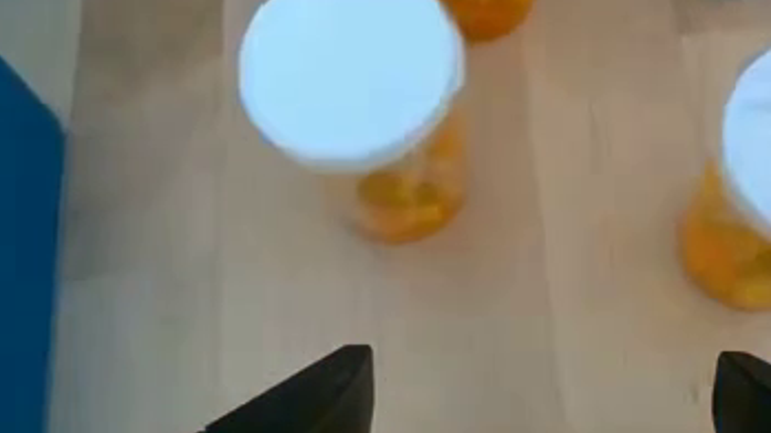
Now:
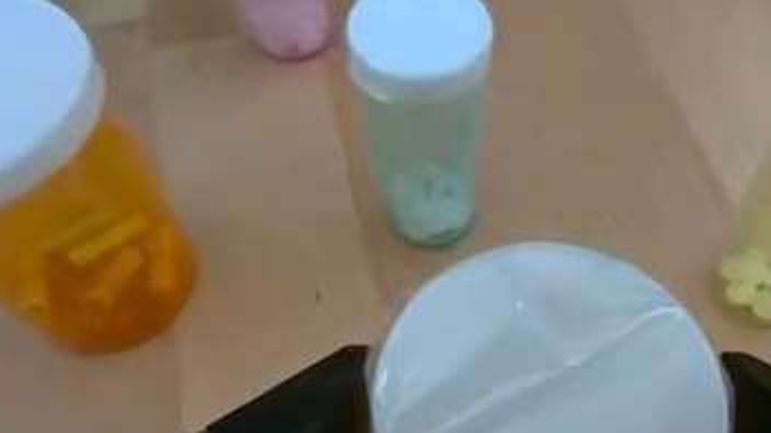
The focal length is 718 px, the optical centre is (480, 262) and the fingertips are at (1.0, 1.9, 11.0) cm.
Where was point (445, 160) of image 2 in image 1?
out of view
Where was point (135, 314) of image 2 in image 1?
[499, 15]
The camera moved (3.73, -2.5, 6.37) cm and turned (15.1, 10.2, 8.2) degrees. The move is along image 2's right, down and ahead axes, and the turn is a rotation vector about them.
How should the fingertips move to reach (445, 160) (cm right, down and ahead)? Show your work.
Same point in image 1: out of view, so can't triangulate
Depth ≈ 15.0 cm
Right of the camera = (x − centre x) × depth / focal length = (445 − 480) × 15.0 / 718 = -0.7 cm
Down from the camera = (y − centre y) × depth / focal length = (160 − 262) × 15.0 / 718 = -2.1 cm
Offset = (right, down, depth) − fingertips = (-0.7, -2.1, 15.0) − (1.0, 1.9, 11.0) = (-1.7, -4.0, 4.0) cm
Between the fingers? no
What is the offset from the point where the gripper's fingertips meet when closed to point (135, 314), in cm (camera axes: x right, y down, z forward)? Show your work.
Same point in image 1: (499, 15)
Lens distortion: small
Corrected for the turn = (499, 15) rotated by (-15.1, -10.2, -8.2) degrees = (351, 220)
Shift in x = 351 − 135 = 216 px
Pixels from centre = 351 − 480 = -129 px
Depth = (focal length × move right − pixels from centre × move ahead) / shift = (718 × 3.73 − (-129) × 6.37) / 216 = (2678.14 − (-821.73)) / 216 = 3499.87 / 216 = 16.2 cm
Right of the camera = (x − centre x) × depth / focal length = (135 − 480) × 16.2 / 718 = -7.8 cm
Down from the camera = (y − centre y) × depth / focal length = (314 − 262) × 16.2 / 718 = 1.2 cm
Offset = (right, down, depth) − fingertips = (-7.8, 1.2, 16.2) − (1.0, 1.9, 11.0) = (-8.8, -0.7, 5.2) cm
Between the fingers? no
